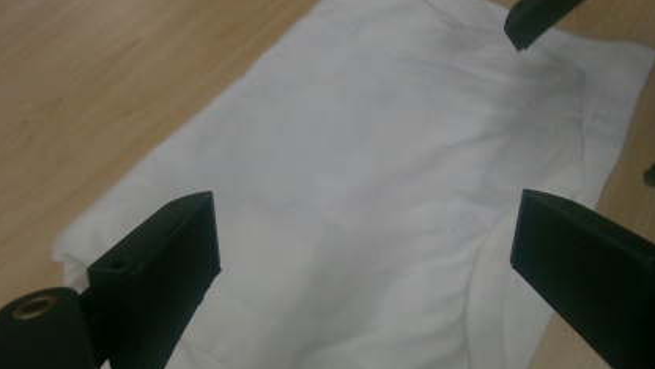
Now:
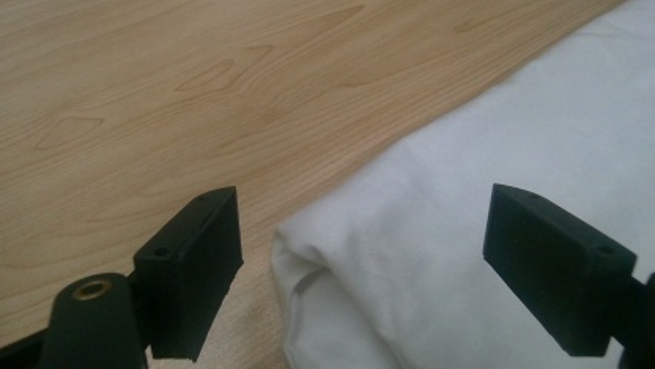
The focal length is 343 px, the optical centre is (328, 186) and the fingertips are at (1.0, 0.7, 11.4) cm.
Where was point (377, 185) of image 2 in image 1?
[126, 194]
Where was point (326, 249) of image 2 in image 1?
[78, 255]
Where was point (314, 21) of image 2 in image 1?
[97, 64]
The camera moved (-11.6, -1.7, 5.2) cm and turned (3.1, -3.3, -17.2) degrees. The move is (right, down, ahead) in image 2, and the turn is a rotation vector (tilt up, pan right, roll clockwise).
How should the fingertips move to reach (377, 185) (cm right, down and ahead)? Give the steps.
Match in image 1: (126, 194)
Lens distortion: small
With the camera's turn undone = (126, 194) rotated by (-3.1, 3.3, 17.2) degrees = (156, 156)
Parallax in x = 156 - 377 = -221 px
Pixels from centre = 156 - 328 = -172 px
Depth = (focal length * move right - pixels from centre * move ahead) / parallax = (343 * (-11.6) - (-172) * 5.2) / (-221) = (-3978.8 - (-894.4)) / (-221) = -3084.4 / (-221) = 14.0 cm
Right of the camera = (x - centre x) * depth / focal length = (377 - 328) * 14.0 / 343 = 2.0 cm
Down from the camera = (y - centre y) * depth / focal length = (185 - 186) * 14.0 / 343 = 0.0 cm
Offset = (right, down, depth) - fingertips = (2.0, 0.0, 14.0) - (1.0, 0.7, 11.4) = (1.0, -0.7, 2.6) cm
Between the fingers? no
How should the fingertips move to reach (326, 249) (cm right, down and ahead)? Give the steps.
Match in image 1: (78, 255)
Lens distortion: small
With the camera's turn undone = (78, 255) rotated by (-3.1, 3.3, 17.2) degrees = (94, 199)
Parallax in x = 94 - 326 = -232 px
Pixels from centre = 94 - 328 = -234 px
Depth = (focal length * move right - pixels from centre * move ahead) / parallax = (343 * (-11.6) - (-234) * 5.2) / (-232) = (-3978.8 - (-1216.8)) / (-232) = -2762 / (-232) = 11.9 cm
Right of the camera = (x - centre x) * depth / focal length = (326 - 328) * 11.9 / 343 = -0.1 cm
Down from the camera = (y - centre y) * depth / focal length = (249 - 186) * 11.9 / 343 = 2.2 cm
Offset = (right, down, depth) - fingertips = (-0.1, 2.2, 11.9) - (1.0, 0.7, 11.4) = (-1.1, 1.5, 0.5) cm
Between the fingers? maybe
